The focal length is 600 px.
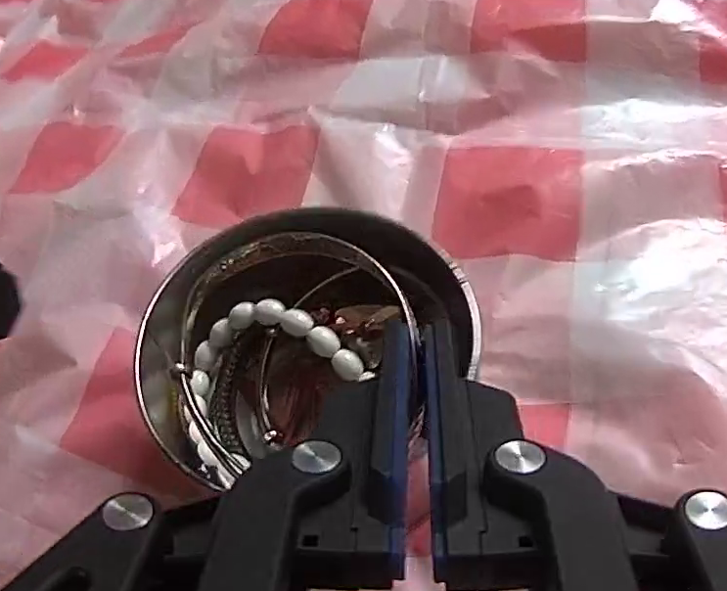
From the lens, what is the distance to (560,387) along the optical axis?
17.8 cm

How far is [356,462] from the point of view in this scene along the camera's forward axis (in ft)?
0.291

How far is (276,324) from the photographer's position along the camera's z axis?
17.9 centimetres

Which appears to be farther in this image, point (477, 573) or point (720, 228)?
point (720, 228)

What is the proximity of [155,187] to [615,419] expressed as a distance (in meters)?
0.206

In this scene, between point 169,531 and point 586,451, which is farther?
point 586,451

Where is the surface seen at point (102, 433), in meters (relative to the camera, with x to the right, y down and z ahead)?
(-0.093, 0.052, 0.198)

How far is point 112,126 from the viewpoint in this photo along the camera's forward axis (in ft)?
0.943

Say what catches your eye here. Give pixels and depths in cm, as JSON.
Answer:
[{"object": "tin", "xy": [160, 331], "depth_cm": 17.2}, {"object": "beads", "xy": [288, 321], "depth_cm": 17.7}]

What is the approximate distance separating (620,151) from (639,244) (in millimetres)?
48

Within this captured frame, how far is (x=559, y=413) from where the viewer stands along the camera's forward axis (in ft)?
0.567

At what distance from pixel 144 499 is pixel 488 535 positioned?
46mm

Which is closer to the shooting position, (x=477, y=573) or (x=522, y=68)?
(x=477, y=573)

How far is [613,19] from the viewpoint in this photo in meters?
0.253

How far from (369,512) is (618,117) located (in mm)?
215

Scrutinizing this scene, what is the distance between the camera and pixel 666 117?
0.745 ft

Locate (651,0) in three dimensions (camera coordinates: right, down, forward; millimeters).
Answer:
(147, -147, 255)

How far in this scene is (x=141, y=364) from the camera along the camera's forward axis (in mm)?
163
